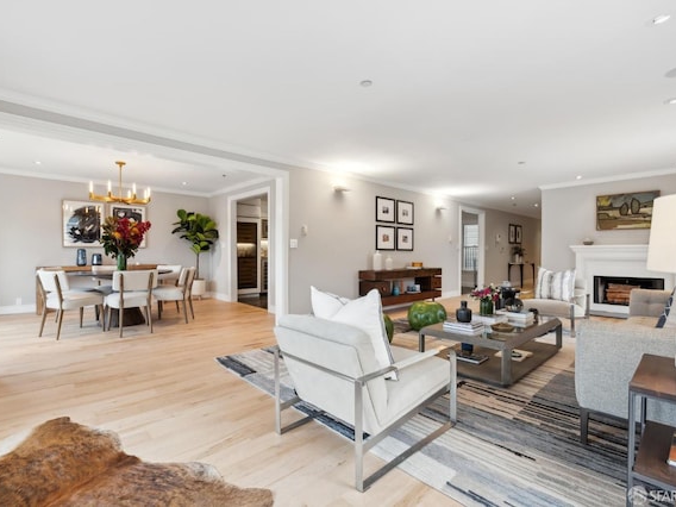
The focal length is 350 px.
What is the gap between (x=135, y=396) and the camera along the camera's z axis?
2570 millimetres

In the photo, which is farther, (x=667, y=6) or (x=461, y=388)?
(x=461, y=388)

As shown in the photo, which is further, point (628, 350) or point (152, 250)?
point (152, 250)

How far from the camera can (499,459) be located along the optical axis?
1.85m

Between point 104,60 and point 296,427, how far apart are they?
284 cm

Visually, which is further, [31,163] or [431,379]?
[31,163]

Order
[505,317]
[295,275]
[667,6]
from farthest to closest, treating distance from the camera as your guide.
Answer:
1. [295,275]
2. [505,317]
3. [667,6]

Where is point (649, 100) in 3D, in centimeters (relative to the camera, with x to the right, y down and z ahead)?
(274, -135, 321)

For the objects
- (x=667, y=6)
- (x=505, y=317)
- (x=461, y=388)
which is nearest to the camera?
(x=667, y=6)

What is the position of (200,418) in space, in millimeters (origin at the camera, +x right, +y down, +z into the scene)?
(-892, 1065, 2264)

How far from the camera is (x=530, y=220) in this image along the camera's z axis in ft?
39.7

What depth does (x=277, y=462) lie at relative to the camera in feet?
5.96

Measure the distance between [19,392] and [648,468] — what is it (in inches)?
150

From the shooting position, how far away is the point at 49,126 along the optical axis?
3147 millimetres

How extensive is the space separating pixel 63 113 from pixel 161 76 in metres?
1.27

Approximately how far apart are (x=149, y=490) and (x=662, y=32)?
12.4ft

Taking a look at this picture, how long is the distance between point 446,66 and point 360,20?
838mm

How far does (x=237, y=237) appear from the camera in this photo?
314 inches

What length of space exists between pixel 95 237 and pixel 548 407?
742 cm

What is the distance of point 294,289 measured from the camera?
5158 millimetres

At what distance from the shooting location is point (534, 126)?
3843mm

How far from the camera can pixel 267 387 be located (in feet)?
9.11

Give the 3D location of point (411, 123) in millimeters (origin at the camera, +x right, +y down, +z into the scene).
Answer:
(758, -1360, 3719)
